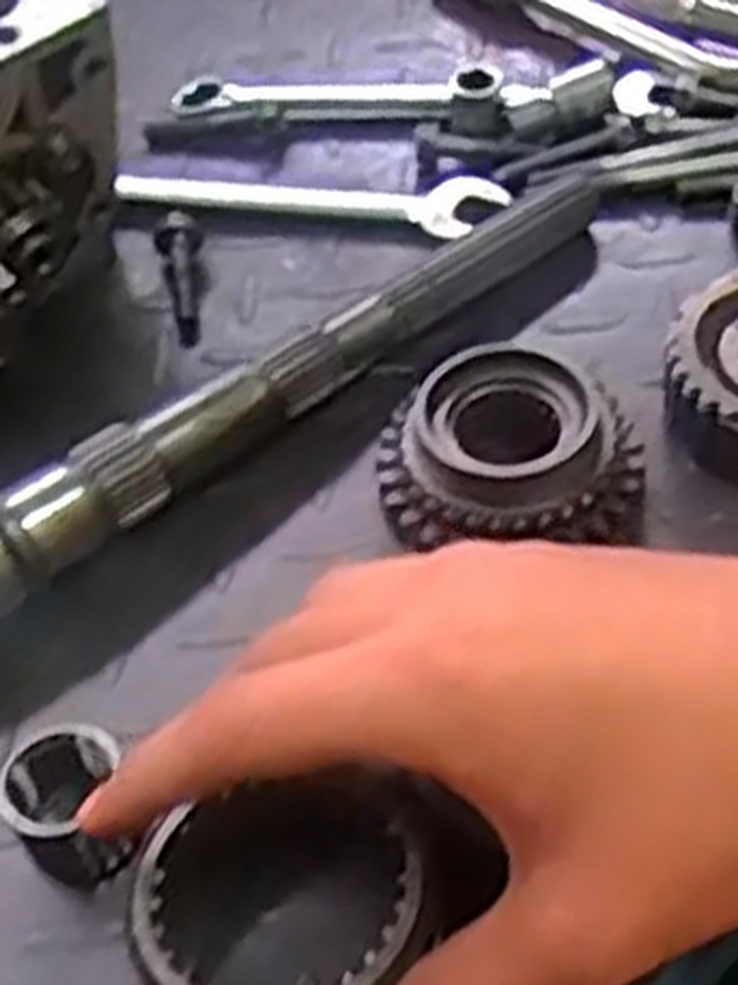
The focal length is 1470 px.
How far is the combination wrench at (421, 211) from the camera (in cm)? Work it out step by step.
Edge pixels: (118, 199), (512, 201)
Physical size parallel to the image plane ≈ 13.9 cm
Apparent size = sqrt((512 - 118)^2 + (201 - 199)^2) = 394 px
Depth = focal length * physical size / apparent size = 1470 * 13.9 / 394 = 51.9 cm
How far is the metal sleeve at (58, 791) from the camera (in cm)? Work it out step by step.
Edge pixels: (70, 723), (70, 887)
Physical size parallel to the image plane ≈ 4.0 cm
Apparent size = 887 - 723 = 164 px
Depth = focal length * physical size / apparent size = 1470 * 4.0 / 164 = 35.9 cm
